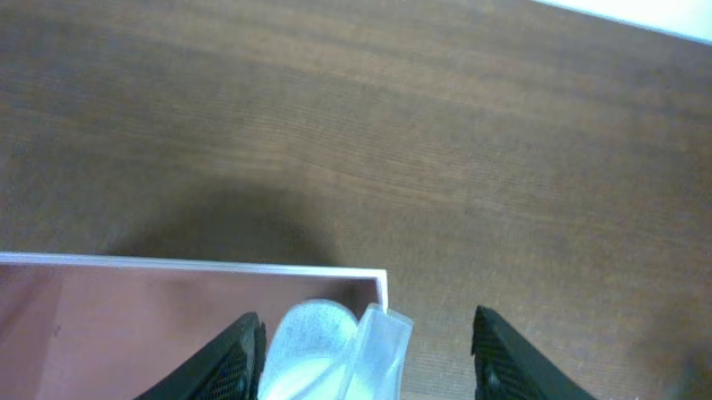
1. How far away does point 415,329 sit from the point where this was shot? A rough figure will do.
Depth: 26 cm.
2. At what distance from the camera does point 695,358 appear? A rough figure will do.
29 cm, roughly.
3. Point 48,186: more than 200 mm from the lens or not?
Yes
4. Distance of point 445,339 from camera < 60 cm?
Yes
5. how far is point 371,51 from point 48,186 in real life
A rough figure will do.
approx 27 cm
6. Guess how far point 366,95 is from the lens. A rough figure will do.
31 cm from the camera.
